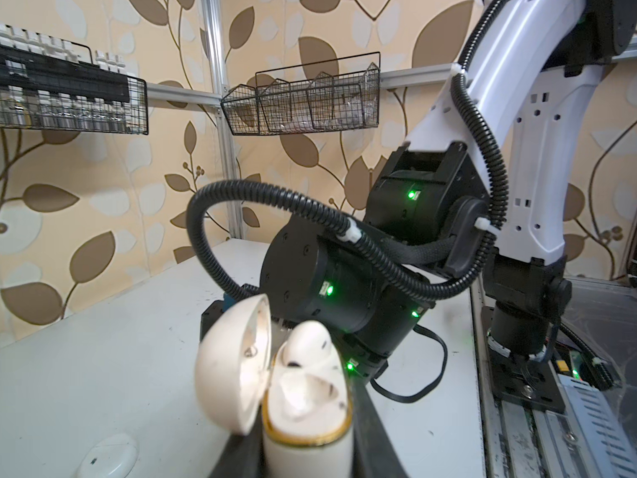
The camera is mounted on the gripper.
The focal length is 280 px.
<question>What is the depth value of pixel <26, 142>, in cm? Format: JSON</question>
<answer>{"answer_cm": 47.8}</answer>
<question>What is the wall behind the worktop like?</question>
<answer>It has cream wallpaper with a brown and white leaf pattern.</answer>
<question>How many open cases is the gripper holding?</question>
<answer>The gripper is holding one open case.</answer>
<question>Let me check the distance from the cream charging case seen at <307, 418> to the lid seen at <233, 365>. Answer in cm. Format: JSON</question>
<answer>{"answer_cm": 2.0}</answer>
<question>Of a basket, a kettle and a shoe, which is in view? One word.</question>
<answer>Basket</answer>
